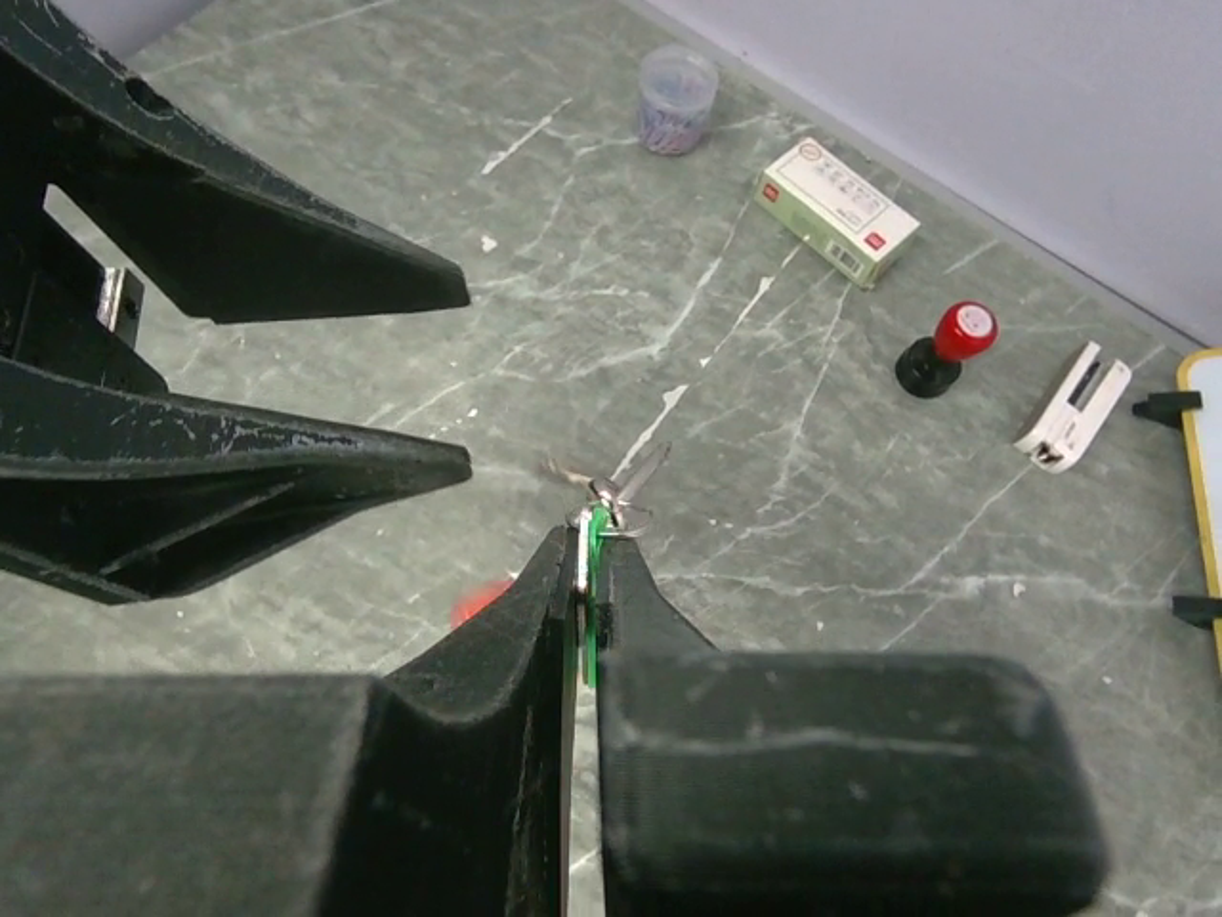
(1) If you faced the camera, which of your ears, left or right, would be nearer to the green-and-white box at (808, 190)?
Solution: left
(2) If the white stapler at (1062, 428) were shoved to the left across the picture, would it head toward the edge or the middle?
Solution: the middle
